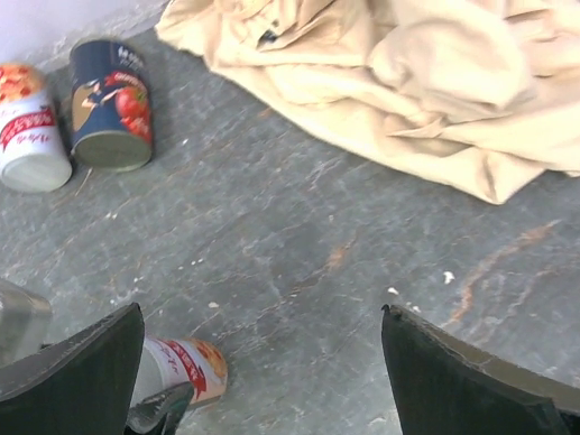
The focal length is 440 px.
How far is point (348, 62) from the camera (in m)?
0.402
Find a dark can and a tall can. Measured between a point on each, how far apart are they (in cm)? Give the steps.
Dark can: pixel (110, 92), depth ≈ 40.4 cm
Tall can: pixel (35, 165), depth ≈ 42.9 cm
Gap across the image ≈ 10.4 cm
Depth gap = 42.9 − 40.4 = 2.5 cm
Straight-line distance = √(gap across the image² + depth gap²) = √(10.4² + 2.5²) = 10.7 cm
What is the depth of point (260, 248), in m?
0.410
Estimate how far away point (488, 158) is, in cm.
36.4
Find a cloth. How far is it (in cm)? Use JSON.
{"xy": [473, 95], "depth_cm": 30.1}
